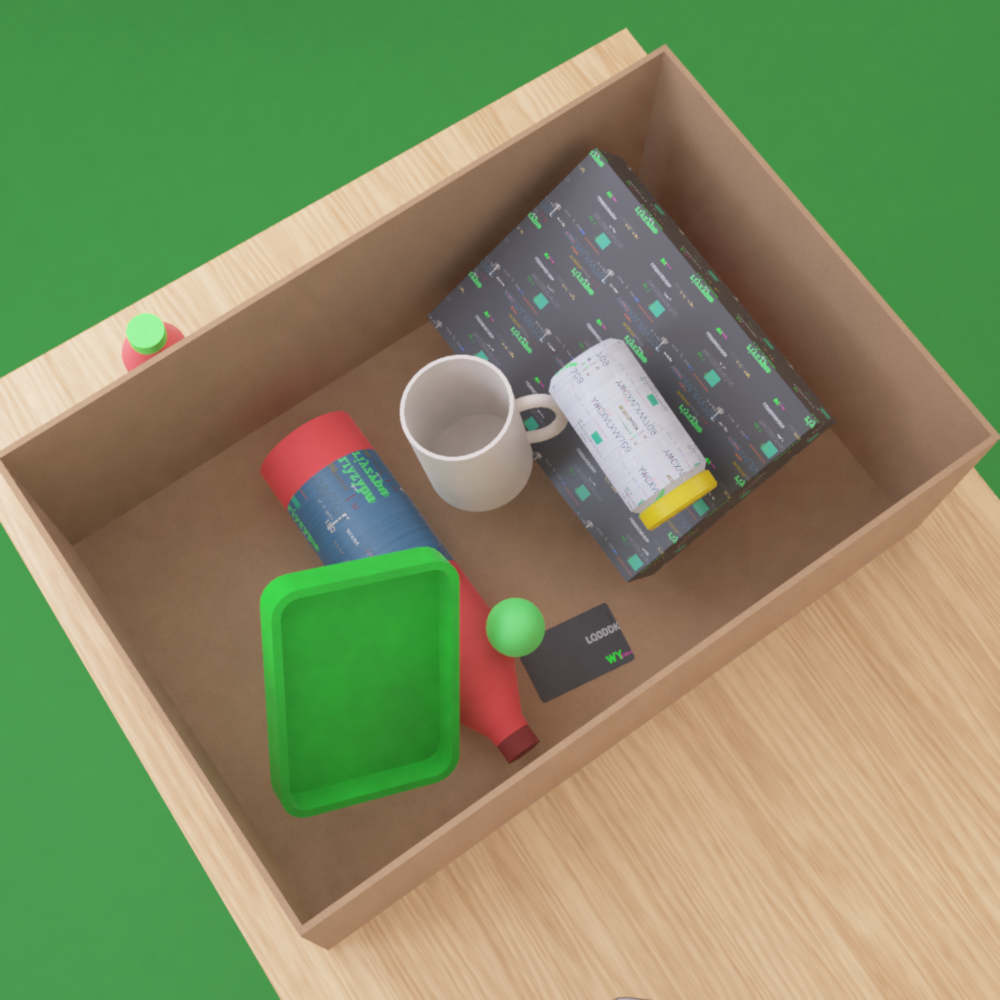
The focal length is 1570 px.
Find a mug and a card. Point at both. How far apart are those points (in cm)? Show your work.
Mug: at (467, 422), depth ≈ 128.0 cm
Card: at (577, 653), depth ≈ 129.2 cm
Difference across the image ≈ 21.0 cm
Depth difference = 129.2 − 128.0 = 1.2 cm
Distance = √(difference across the image² + depth difference²) = √(21.0² + 1.2²) = 21.0 cm
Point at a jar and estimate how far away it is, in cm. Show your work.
Pixel: (631, 432)
Edges: (579, 355), (683, 508)
Span in pixels = √((683 − 579)² + (508 − 355)²) = 185 px
Actual span ≈ 13.5 cm
Distance from the camera = focal length × actual span / span in pixels = 1570 × 13.5 / 185 = 114.6 cm
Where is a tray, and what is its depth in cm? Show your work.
Pixel: (361, 679)
Edges: (265, 688), (459, 676)
Span in pixels = √((459 − 265)² + (688 − 676)²) = 194 px
Actual span ≈ 14.8 cm
Distance from the camera = focal length × actual span / span in pixels = 1570 × 14.8 / 194 = 119.8 cm
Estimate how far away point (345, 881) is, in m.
1.23
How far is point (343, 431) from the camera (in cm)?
126.6
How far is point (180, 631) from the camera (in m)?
1.29
